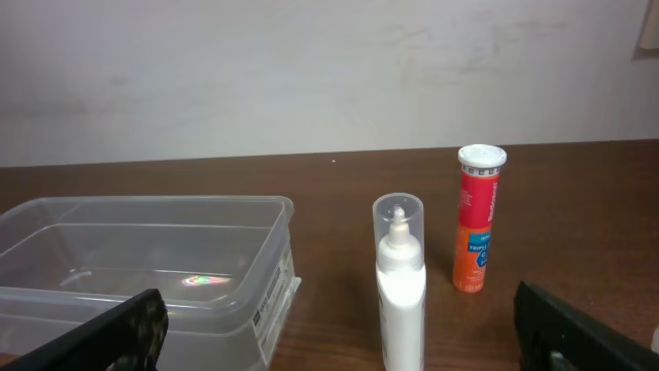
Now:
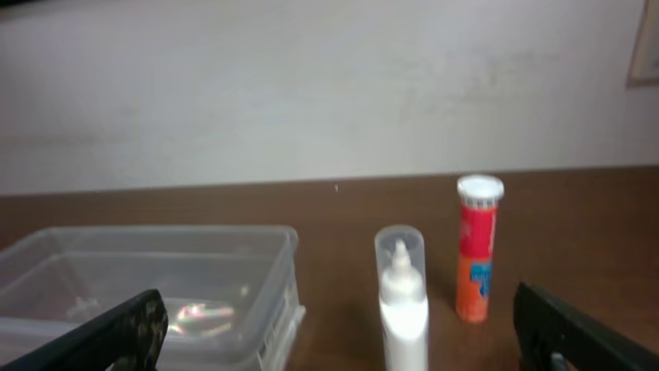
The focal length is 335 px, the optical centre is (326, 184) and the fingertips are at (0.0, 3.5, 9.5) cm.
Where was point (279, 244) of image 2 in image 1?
[275, 214]
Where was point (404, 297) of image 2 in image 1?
[402, 264]
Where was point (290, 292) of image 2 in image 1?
[285, 261]
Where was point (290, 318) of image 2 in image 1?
[286, 288]
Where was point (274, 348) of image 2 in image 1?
[268, 317]
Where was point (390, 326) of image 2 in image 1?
[387, 294]
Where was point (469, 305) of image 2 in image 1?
[465, 275]
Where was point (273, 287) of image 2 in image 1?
[267, 255]
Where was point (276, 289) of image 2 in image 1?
[270, 257]
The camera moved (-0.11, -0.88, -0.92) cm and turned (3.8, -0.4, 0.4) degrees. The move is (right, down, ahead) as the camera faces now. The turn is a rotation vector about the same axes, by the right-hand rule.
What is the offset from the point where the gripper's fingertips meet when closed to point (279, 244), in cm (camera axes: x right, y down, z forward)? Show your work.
Match in image 1: (275, 214)
Lens distortion: small
Without the rotation = (275, 214) rotated by (-3.8, 0.4, -0.4) degrees = (277, 237)
Parallax in y = 237 - 244 = -7 px, too small to triangulate
Estimated depth ≈ 31.8 cm
Right of the camera = (x - centre x) × depth / focal length = (279 - 326) × 31.8 / 335 = -4.5 cm
Down from the camera = (y - centre y) × depth / focal length = (244 - 184) × 31.8 / 335 = 5.7 cm
Offset = (right, down, depth) - fingertips = (-4.5, 5.7, 31.8) - (0.0, 3.5, 9.5) = (-4.5, 2.2, 22.3) cm
Would the fingertips close on that exact spot? no
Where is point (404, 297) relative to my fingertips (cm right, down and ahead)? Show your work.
Match in image 1: (402, 264)
Lens distortion: small
Without the rotation = (402, 264) rotated by (-3.8, 0.4, -0.4) degrees = (407, 287)
Parallax in y = 287 - 297 = -10 px
Pixels from centre = 287 - 184 = 103 px
Depth = (focal length × move down - pixels from centre × move ahead) / parallax = (335 × (-0.88) - 103 × (-0.92)) / (-10) = (-294.8 - (-94.76)) / (-10) = -200.04 / (-10) = 20.0 cm
Right of the camera = (x - centre x) × depth / focal length = (404 - 326) × 20.0 / 335 = 4.7 cm
Down from the camera = (y - centre y) × depth / focal length = (297 - 184) × 20.0 / 335 = 6.7 cm
Offset = (right, down, depth) - fingertips = (4.7, 6.7, 20.0) - (0.0, 3.5, 9.5) = (4.7, 3.2, 10.5) cm
Would the fingertips close on that exact spot? no
